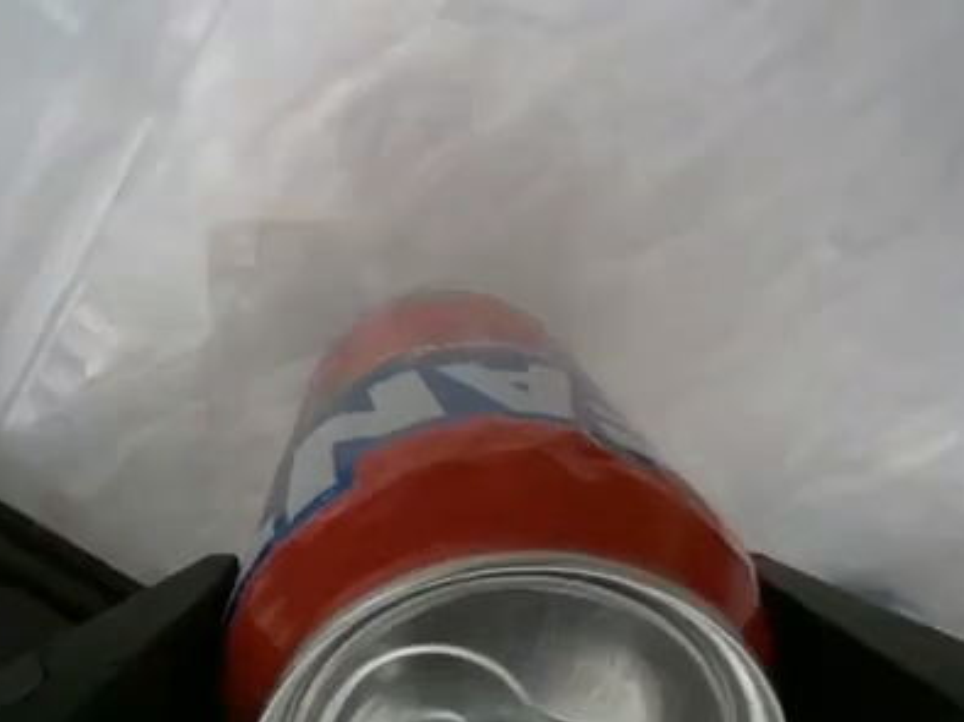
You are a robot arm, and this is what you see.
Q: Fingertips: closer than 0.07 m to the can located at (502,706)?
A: Yes.
